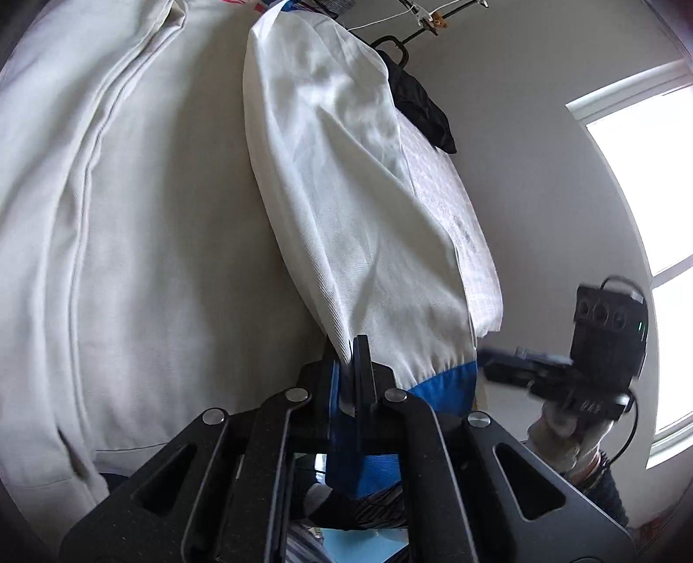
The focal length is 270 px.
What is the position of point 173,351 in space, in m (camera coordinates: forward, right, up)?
(0.100, -0.077, -0.031)

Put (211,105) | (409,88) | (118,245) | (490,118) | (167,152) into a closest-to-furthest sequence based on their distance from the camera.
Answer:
(118,245) < (167,152) < (211,105) < (409,88) < (490,118)

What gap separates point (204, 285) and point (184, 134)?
99 millimetres

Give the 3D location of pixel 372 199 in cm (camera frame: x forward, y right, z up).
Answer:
(19.2, 1.9, 6.0)

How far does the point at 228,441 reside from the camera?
6.2 centimetres

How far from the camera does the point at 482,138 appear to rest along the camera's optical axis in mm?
1064

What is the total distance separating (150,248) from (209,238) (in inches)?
1.31

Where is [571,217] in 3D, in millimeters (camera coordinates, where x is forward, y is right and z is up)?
(803, 927, 255)

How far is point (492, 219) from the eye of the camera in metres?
1.073

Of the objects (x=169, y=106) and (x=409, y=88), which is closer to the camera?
(x=169, y=106)

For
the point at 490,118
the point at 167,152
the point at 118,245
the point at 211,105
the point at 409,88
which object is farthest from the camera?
the point at 490,118

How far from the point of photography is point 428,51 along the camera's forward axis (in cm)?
116.7

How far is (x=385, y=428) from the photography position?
71 millimetres

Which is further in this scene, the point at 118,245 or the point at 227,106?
the point at 227,106

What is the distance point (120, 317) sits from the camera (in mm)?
86

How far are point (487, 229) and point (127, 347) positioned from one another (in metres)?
1.272

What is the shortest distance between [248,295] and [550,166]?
1.279 metres

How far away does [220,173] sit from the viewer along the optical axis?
0.143m

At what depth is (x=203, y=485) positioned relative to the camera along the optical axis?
0.043 metres

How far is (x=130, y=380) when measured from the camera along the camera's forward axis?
81 mm

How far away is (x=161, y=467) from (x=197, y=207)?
126mm

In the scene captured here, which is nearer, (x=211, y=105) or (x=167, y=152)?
(x=167, y=152)

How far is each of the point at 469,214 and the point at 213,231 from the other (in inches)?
24.28
